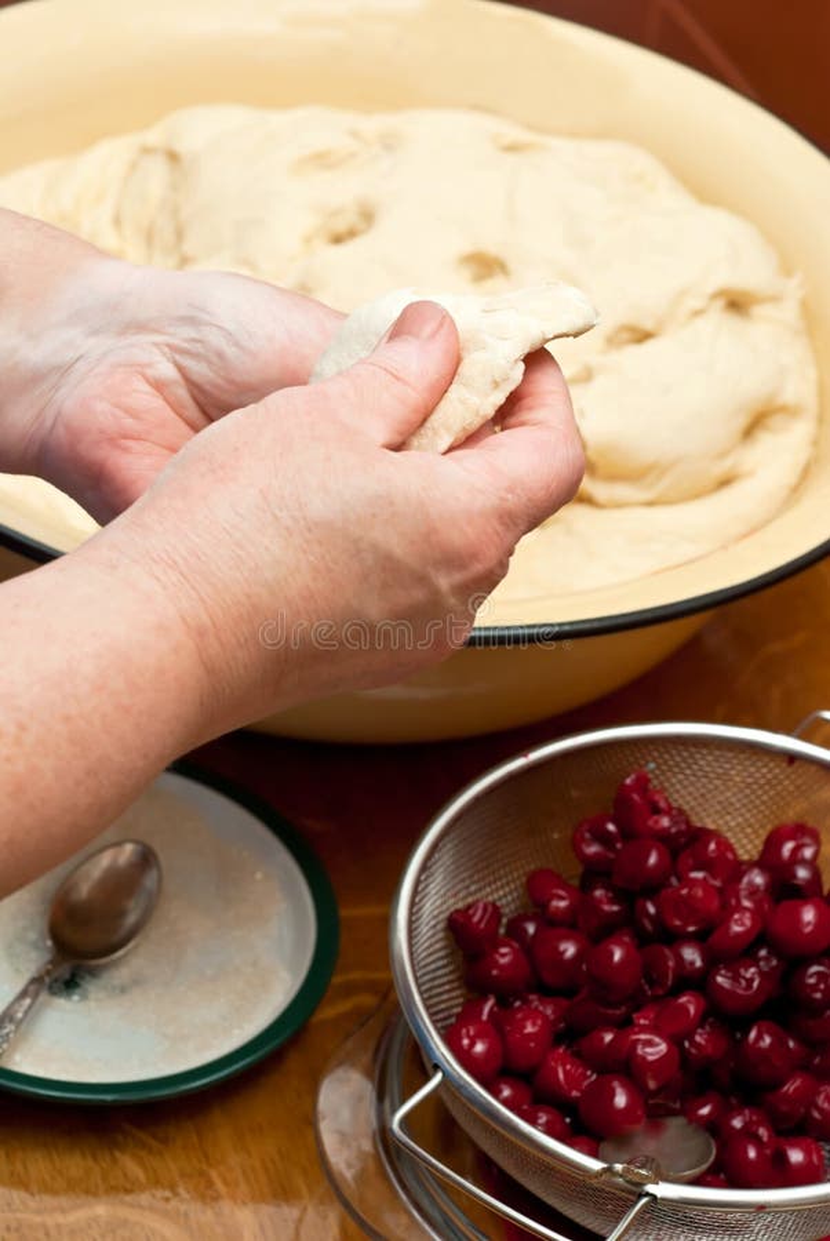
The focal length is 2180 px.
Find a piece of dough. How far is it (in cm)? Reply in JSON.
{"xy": [480, 349], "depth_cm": 59.6}
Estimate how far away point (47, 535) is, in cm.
68.7
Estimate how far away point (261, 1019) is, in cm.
67.7
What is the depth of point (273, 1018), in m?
0.68
